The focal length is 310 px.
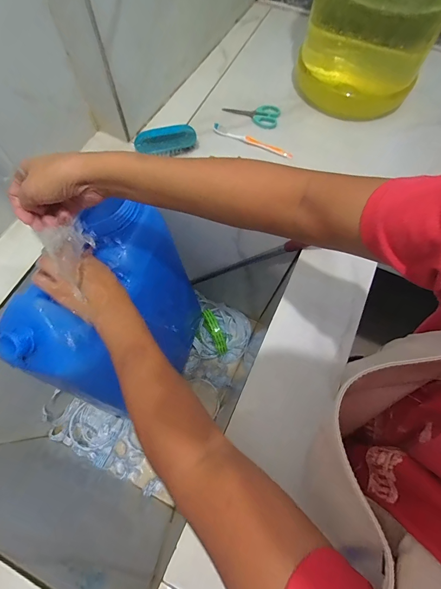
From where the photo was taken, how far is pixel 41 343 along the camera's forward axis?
1.331 feet

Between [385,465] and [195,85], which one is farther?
[195,85]

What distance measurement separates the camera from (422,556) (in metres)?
0.17

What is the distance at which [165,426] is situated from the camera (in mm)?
286

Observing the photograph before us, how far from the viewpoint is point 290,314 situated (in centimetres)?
51.3

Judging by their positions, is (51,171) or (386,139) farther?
(386,139)

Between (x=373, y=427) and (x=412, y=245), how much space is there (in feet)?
0.57

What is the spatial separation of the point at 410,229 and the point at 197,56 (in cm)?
79.3

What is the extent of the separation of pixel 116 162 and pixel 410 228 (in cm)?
26.7

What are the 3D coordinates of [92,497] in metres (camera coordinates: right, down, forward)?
(-0.282, 0.447, 0.688)

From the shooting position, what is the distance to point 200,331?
88.5 centimetres

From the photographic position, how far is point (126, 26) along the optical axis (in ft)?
1.79

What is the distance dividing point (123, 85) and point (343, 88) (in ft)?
1.59

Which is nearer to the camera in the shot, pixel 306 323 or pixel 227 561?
pixel 227 561

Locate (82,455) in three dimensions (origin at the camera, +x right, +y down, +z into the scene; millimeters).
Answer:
(-334, 388, 754)

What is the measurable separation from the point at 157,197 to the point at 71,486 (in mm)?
675

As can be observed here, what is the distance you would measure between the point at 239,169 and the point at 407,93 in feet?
2.18

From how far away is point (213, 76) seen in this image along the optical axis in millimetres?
705

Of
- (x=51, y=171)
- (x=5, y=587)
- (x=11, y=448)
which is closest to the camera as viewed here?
(x=51, y=171)

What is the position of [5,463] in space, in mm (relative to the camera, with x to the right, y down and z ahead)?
(-419, 329, 609)

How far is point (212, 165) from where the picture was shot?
0.32 metres

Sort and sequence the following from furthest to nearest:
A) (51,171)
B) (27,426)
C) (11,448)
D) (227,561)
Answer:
(27,426) → (11,448) → (51,171) → (227,561)

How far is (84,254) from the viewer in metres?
0.40
